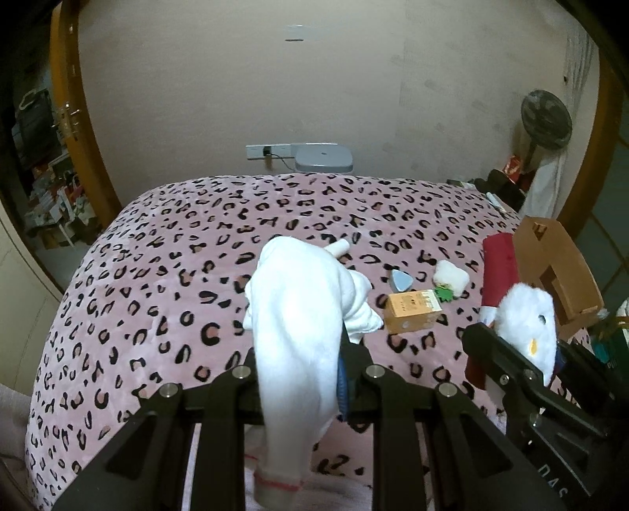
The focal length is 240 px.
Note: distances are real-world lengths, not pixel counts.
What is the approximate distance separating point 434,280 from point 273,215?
0.376m

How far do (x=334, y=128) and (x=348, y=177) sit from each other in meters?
0.621

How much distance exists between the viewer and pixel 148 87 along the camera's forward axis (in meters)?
0.878

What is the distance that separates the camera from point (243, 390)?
7.1cm

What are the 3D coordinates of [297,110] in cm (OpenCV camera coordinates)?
(-5.8, -78.5, 107.0)

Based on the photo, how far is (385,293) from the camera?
39.9cm

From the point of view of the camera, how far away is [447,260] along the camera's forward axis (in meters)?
0.450

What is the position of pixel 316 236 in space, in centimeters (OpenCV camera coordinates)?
(1.6, -5.5, 49.0)

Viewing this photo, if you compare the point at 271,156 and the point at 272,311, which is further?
the point at 271,156

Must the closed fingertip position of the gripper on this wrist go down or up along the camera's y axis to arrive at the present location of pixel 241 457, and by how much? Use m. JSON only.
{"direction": "down", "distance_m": 0.017}

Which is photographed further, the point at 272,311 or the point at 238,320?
the point at 238,320

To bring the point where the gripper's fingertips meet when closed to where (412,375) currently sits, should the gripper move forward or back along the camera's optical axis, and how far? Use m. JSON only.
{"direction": "forward", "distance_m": 0.168}

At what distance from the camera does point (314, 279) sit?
0.341 ft

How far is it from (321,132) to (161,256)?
3.463 feet

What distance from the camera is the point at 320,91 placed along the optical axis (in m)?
0.989

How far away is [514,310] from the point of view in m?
0.085

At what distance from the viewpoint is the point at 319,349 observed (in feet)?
0.289

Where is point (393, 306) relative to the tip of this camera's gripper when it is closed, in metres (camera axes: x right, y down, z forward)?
(0.124, 0.028, 0.206)

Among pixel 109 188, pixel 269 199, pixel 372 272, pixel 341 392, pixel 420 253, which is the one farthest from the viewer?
pixel 109 188

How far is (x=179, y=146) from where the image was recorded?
119.3cm

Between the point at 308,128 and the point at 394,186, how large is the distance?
731mm

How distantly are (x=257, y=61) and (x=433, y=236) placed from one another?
44.64 inches

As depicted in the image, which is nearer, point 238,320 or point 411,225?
point 238,320

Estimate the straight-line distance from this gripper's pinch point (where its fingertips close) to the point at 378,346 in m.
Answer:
0.244

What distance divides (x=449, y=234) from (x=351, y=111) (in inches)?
35.66

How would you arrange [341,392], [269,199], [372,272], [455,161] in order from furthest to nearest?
1. [455,161]
2. [269,199]
3. [372,272]
4. [341,392]

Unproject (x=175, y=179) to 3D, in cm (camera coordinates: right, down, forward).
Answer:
(-87.2, -54.9, 135.5)
